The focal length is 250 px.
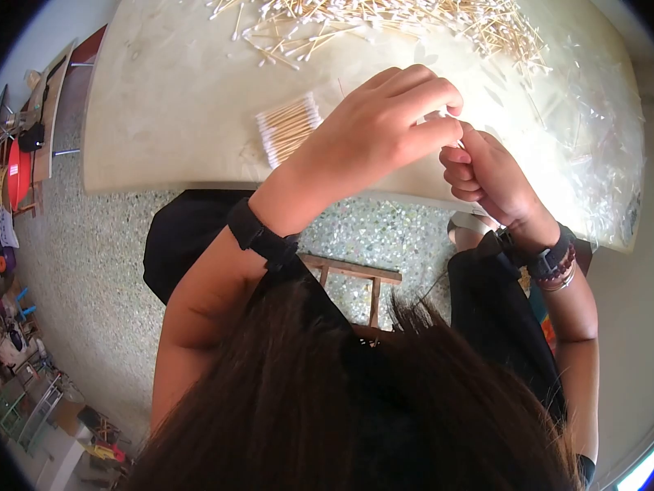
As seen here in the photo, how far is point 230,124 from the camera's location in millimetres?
274

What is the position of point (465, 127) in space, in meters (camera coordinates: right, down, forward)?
(0.112, -0.098, 0.166)

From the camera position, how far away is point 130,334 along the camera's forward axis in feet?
3.257

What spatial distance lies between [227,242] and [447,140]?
177 mm

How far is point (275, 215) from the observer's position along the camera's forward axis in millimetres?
176

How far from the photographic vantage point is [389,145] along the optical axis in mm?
131

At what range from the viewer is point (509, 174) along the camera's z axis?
0.509 ft

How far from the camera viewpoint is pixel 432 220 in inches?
27.63

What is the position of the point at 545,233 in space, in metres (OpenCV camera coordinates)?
(0.189, -0.013, 0.157)

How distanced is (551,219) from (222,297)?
0.970 feet

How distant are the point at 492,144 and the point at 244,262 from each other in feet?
0.750

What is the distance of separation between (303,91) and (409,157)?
19.6 cm

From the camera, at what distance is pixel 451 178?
207mm

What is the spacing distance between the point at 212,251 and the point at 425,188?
25.5 cm

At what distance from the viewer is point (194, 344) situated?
0.638ft

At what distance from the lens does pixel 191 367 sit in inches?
7.66

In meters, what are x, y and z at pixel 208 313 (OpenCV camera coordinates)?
(-0.102, 0.057, 0.193)
